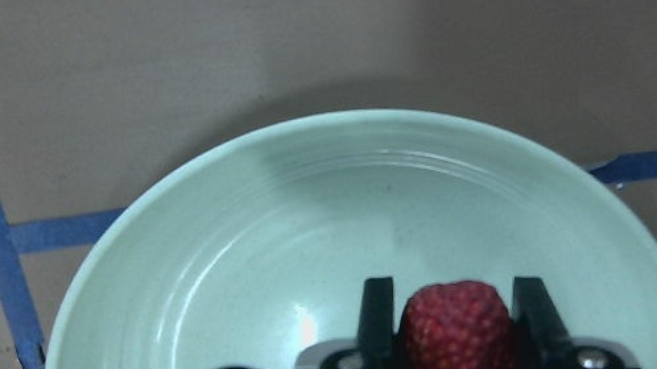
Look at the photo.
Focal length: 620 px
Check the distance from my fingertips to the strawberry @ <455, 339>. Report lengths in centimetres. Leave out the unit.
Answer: 2.8
